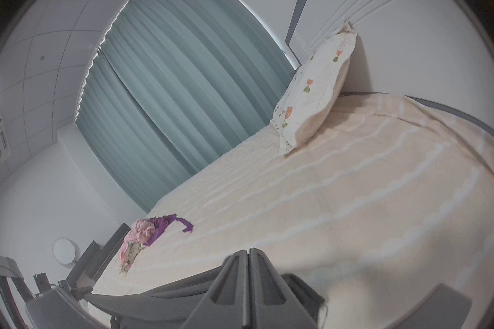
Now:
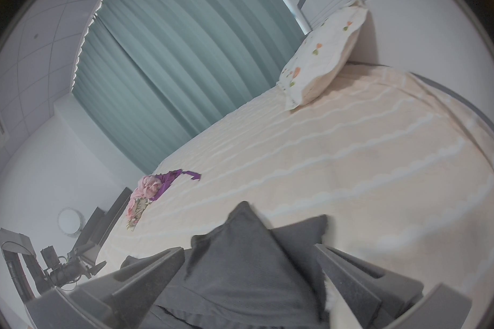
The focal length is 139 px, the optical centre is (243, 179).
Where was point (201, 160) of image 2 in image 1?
[195, 207]
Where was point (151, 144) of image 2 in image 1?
[150, 181]
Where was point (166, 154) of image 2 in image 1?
[164, 192]
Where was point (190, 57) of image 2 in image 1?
[187, 98]
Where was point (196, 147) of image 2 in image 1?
[192, 189]
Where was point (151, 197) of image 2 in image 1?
[144, 242]
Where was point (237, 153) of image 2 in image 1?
[230, 205]
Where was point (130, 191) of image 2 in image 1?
[127, 228]
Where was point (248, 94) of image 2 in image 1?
[243, 132]
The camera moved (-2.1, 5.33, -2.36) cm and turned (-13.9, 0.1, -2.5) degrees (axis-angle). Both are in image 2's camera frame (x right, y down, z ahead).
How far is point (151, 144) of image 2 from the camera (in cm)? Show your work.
Same point in image 1: (150, 181)
Lens distortion: too large to triangulate
Depth by eye ≈ 186.7 cm
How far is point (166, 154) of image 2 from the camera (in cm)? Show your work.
Same point in image 1: (164, 192)
Lens distortion: too large to triangulate
Depth by eye ≈ 197.6 cm
